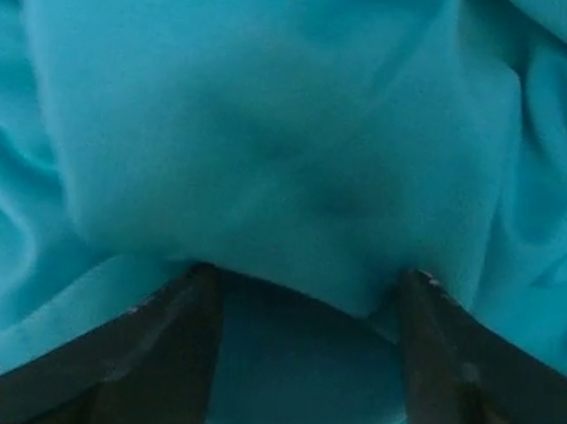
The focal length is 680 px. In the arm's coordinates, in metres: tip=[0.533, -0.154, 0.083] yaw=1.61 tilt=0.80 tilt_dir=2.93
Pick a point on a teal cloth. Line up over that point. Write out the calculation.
Teal cloth: pixel (536, 48)
Spot straight below the gripper: (305, 287)
Gap right in the picture ~ 0.044 m
Gap up in the picture ~ 0.052 m
Picture right, in the arm's axes = (cos(yaw), sin(yaw)) = (cos(1.61), sin(1.61)) = (-0.039, 0.999)
Picture up, in the arm's axes = (-sin(yaw), cos(yaw)) = (-0.999, -0.039)
Move = gap right * picture right + gap up * picture up = 0.044 * (-0.039, 0.999) + 0.052 * (-0.999, -0.039) = (-0.054, 0.042) m
Goal = tip + move = (0.533, -0.154) + (-0.054, 0.042) = (0.479, -0.112) m
Length of the move = sqrt((-0.054)**2 + 0.042**2) = 0.068 m
Lined up already (within 0.02 m)? 0.068 >= 0.02, so no
